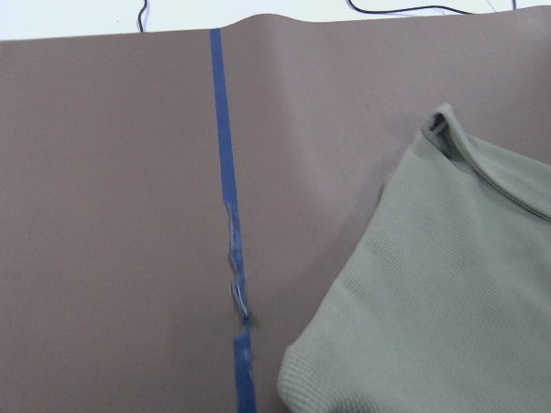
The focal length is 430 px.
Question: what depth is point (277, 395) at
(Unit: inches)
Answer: Roughly 9.1 in

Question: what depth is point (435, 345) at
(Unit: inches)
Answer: Roughly 9.5 in

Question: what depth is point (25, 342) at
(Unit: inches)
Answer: Roughly 10.1 in

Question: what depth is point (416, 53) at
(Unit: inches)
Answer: Roughly 15.6 in

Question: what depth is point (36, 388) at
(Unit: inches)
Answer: Roughly 9.5 in

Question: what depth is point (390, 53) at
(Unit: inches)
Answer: Roughly 15.7 in

